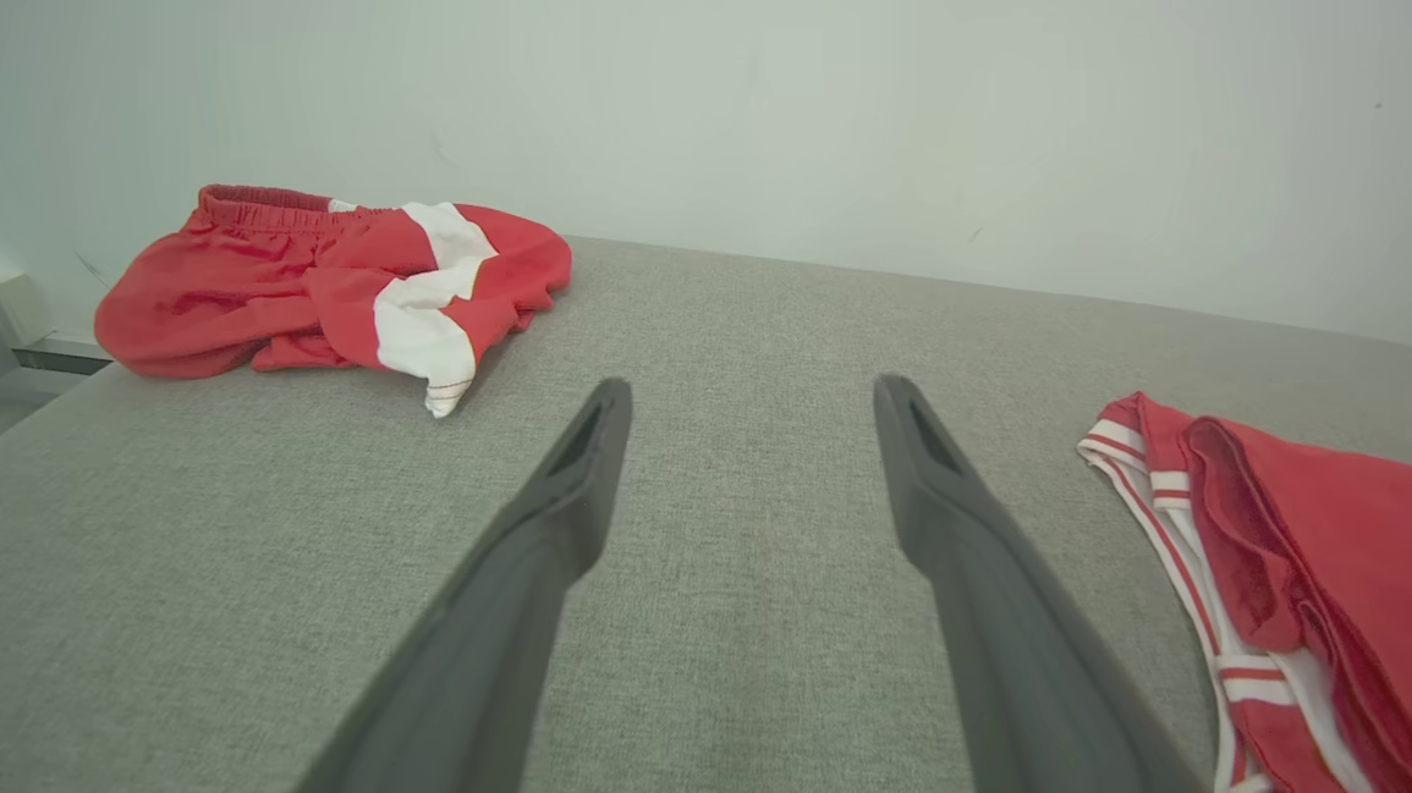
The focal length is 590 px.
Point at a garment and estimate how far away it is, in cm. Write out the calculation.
Position in the image: (301, 281)
Edge pixels: (133, 264), (528, 322)
Size in the image = √((528 - 133)² + (322 - 264)²) = 399 px
Actual size ≈ 21.1 cm
Depth = focal length × actual size / size in the image = 590 × 21.1 / 399 = 31.2 cm
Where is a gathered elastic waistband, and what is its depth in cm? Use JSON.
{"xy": [236, 204], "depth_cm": 34.5}
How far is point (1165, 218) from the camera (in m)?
0.65
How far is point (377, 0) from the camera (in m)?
0.56
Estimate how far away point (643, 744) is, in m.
0.18
